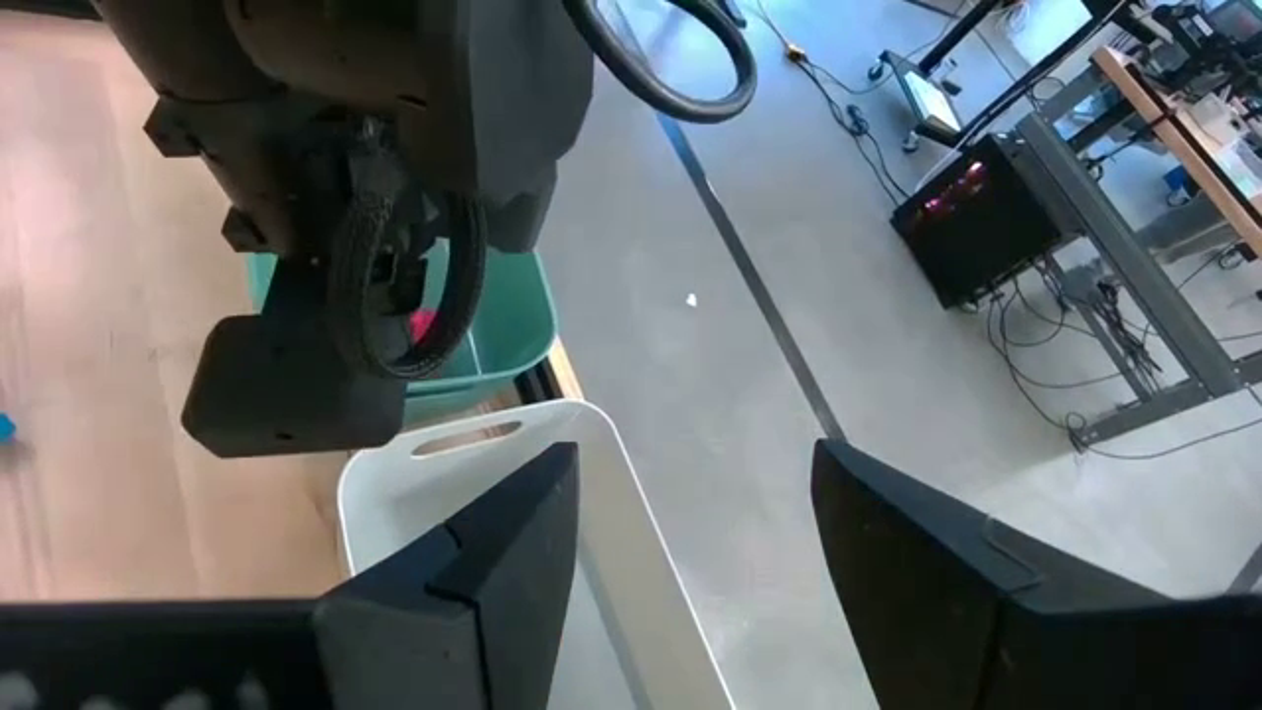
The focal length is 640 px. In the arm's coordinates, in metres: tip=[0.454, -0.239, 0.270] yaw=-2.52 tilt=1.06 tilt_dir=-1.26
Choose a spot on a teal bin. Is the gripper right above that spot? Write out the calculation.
Teal bin: at (509, 336)
Going straight down, the gripper lands at: (396, 687)
Error right in the picture ≈ 0.018 m
Error up in the picture ≈ 0.190 m
Picture right, in the arm's axes = (cos(yaw), sin(yaw)) = (cos(-2.52), sin(-2.52)) = (-0.813, -0.582)
Picture up, in the arm's axes = (-sin(yaw), cos(yaw)) = (0.582, -0.813)
Move = error right × picture right + error up × picture up = 0.018 × (-0.813, -0.582) + 0.190 × (0.582, -0.813) = (0.096, -0.165) m
Goal = tip + move = (0.454, -0.239) + (0.096, -0.165) = (0.550, -0.404) m
Length of the move = √(0.096² + (-0.165)²) = 0.191 m
Lined up (within 0.02 m)? 0.191 ≥ 0.02, so no
